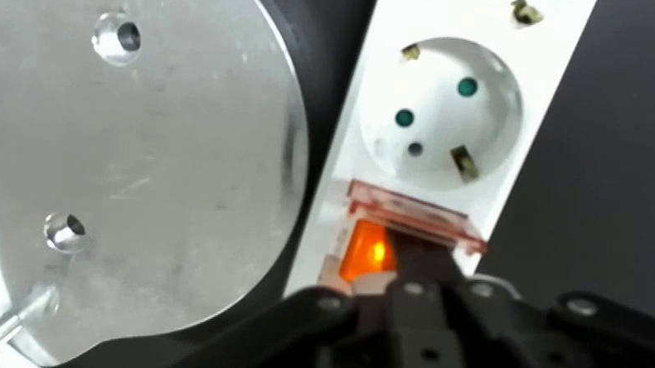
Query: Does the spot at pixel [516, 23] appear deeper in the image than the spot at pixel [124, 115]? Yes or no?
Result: No
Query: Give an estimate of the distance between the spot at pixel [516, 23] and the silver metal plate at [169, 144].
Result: About 11.0 cm
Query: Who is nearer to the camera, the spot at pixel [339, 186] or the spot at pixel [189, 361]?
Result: The spot at pixel [189, 361]
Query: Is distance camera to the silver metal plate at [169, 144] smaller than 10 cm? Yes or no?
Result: No
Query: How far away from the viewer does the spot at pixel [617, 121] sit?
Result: About 19.2 cm
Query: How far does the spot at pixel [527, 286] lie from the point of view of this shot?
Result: About 21.2 cm
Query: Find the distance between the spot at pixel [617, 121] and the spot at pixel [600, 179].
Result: About 1.9 cm
